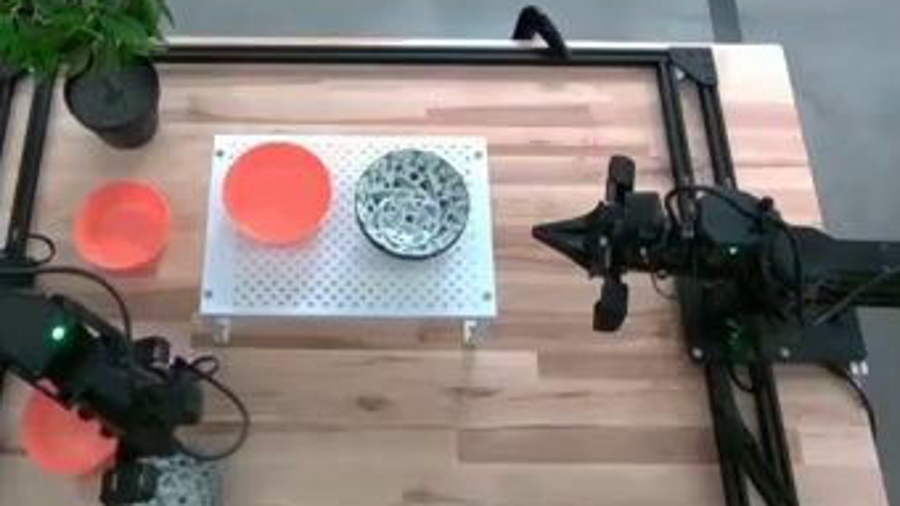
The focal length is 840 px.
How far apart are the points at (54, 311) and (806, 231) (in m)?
0.74
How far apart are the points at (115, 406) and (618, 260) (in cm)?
52.6
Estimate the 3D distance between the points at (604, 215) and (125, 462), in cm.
55.5
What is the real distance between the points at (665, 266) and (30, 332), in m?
0.63
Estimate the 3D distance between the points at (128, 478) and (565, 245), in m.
0.51
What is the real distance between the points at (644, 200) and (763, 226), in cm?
10.9
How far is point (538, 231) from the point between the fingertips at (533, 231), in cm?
0.9
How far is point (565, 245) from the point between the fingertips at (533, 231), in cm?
3.7
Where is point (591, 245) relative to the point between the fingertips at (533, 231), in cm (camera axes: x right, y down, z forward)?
5.2, 1.2, -4.1
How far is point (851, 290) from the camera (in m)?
0.88
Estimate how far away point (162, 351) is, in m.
0.92
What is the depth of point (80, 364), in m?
0.76
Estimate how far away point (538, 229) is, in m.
0.92
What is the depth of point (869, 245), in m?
0.84
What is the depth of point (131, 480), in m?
0.82
